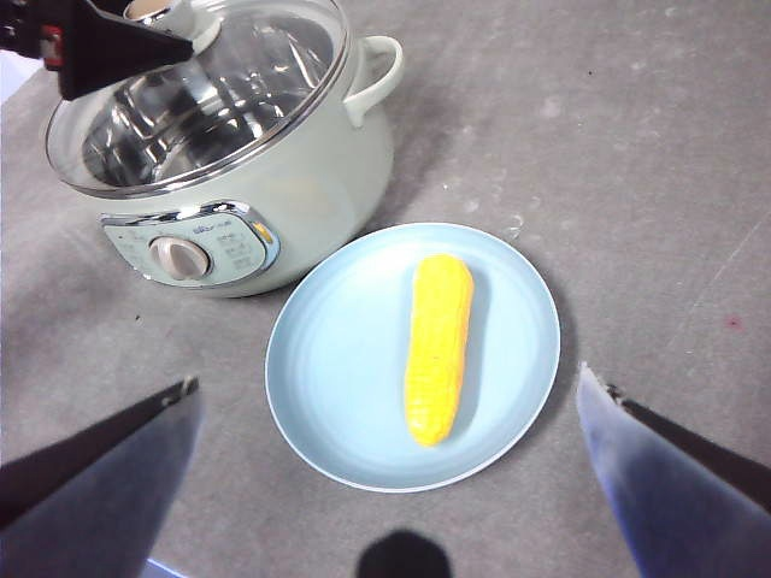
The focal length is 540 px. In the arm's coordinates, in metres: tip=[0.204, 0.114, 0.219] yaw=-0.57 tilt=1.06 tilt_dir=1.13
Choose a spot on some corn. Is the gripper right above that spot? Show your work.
Corn: at (439, 346)
Where the gripper would land: (478, 573)
Error right in the image ≈ -0.010 m
Error up in the image ≈ 0.118 m
Image right, in the arm's axes = (cos(yaw), sin(yaw)) = (cos(-0.57), sin(-0.57)) = (0.842, -0.540)
Image up, in the arm's axes = (-sin(yaw), cos(yaw)) = (0.540, 0.842)
Move = error right × image right + error up × image up = -0.010 × (0.842, -0.540) + 0.118 × (0.540, 0.842) = (0.055, 0.105) m
Goal = tip + move = (0.204, 0.114) + (0.055, 0.105) = (0.259, 0.219) m
Distance to move = √(0.055² + 0.105²) = 0.119 m
Lined up (within 0.02 m)? 0.119 ≥ 0.02, so no
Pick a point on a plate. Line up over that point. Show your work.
Plate: at (336, 361)
Where the gripper would land: (478, 573)
Error right in the image ≈ -0.089 m
Error up in the image ≈ 0.137 m
Image right, in the arm's axes = (cos(yaw), sin(yaw)) = (cos(-0.57), sin(-0.57)) = (0.842, -0.540)
Image up, in the arm's axes = (-sin(yaw), cos(yaw)) = (0.540, 0.842)
Move = error right × image right + error up × image up = -0.089 × (0.842, -0.540) + 0.137 × (0.540, 0.842) = (-0.001, 0.163) m
Goal = tip + move = (0.204, 0.114) + (-0.001, 0.163) = (0.203, 0.277) m
Distance to move = √((-0.001)² + 0.163²) = 0.163 m
Already lined up (within 0.02 m)? 0.163 ≥ 0.02, so no
